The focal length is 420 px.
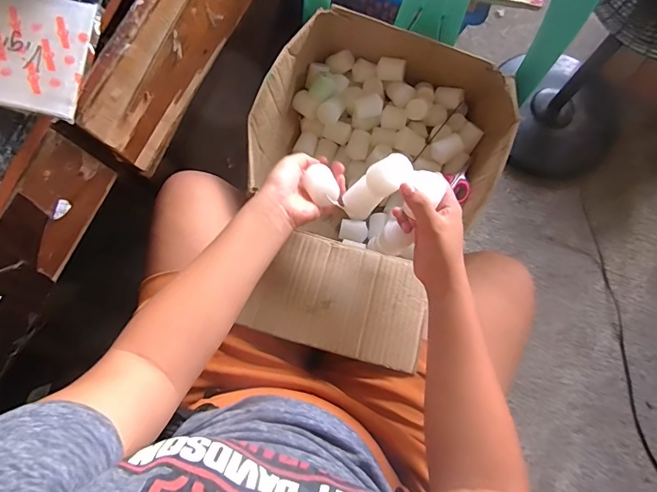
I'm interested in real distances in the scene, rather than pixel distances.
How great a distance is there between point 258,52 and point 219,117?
0.144 meters

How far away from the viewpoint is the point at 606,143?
1107 mm

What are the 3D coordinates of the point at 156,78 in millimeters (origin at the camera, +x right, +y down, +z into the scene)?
(-203, -198, 491)

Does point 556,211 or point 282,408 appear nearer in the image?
point 282,408

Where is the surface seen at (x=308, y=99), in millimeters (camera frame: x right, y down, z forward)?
(-35, -252, 717)

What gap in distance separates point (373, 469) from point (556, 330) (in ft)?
2.935

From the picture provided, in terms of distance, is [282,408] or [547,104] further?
[547,104]

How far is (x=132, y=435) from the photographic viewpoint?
0.359 meters

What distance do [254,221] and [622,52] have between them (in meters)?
1.115

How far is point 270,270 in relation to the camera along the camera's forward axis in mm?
541

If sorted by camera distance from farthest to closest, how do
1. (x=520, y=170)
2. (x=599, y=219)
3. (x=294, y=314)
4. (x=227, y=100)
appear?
1. (x=520, y=170)
2. (x=599, y=219)
3. (x=227, y=100)
4. (x=294, y=314)

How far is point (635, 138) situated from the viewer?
3.686ft

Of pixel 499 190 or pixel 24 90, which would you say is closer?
pixel 24 90

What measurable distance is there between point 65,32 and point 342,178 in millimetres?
315

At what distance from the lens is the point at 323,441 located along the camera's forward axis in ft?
1.347

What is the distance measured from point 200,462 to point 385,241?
305 mm

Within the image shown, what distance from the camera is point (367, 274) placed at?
55.2cm

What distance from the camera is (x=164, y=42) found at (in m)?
0.477

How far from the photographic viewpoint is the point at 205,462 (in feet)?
0.932

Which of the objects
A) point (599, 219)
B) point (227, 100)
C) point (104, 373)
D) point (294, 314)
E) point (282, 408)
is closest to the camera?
point (104, 373)

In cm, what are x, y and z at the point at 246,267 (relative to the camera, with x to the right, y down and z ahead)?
(-8.5, 2.2, 43.2)

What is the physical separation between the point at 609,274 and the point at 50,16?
4.237ft

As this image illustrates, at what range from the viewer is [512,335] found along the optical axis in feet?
1.765
